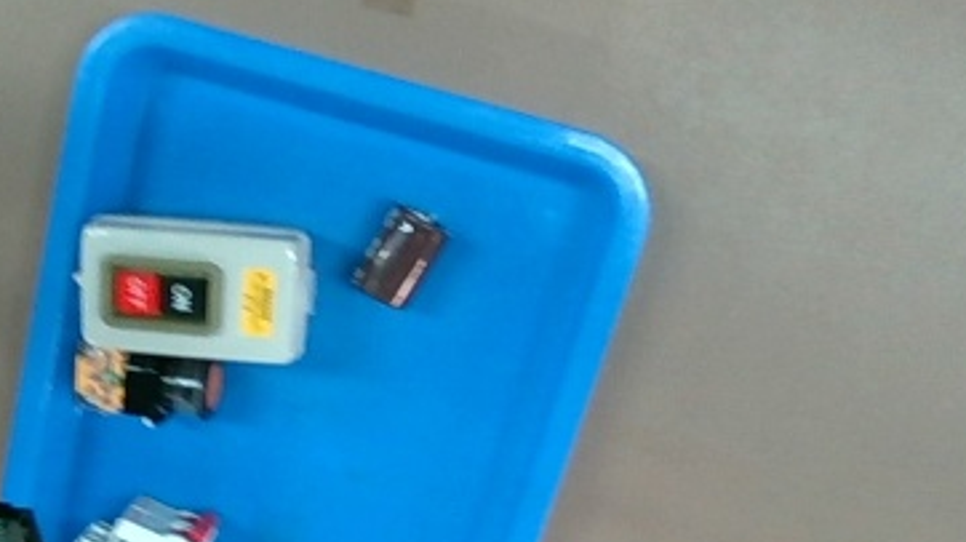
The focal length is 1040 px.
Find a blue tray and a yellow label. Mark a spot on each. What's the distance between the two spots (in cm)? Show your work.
Blue tray: at (380, 476), depth ≈ 53.2 cm
Yellow label: at (254, 284), depth ≈ 45.7 cm
Offset in the image plane ≈ 10.6 cm
Depth offset = 53.2 - 45.7 = 7.5 cm
Straight-line distance = √(offset in the image plane² + depth offset²) = √(10.6² + 7.5²) = 13.0 cm
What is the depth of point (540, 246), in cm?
49.0
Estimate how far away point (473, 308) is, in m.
0.50
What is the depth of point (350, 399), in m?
0.52
